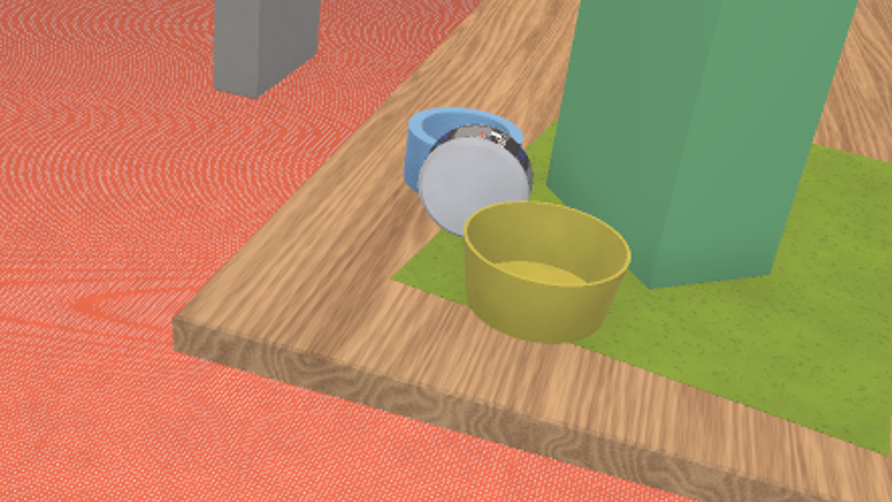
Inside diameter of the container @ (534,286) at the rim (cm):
10.9
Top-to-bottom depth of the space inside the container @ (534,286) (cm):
4.5
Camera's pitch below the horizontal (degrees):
30
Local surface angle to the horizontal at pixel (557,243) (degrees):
81
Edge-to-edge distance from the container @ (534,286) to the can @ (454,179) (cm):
1.3
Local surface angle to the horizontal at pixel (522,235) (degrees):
81
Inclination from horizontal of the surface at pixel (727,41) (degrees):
90
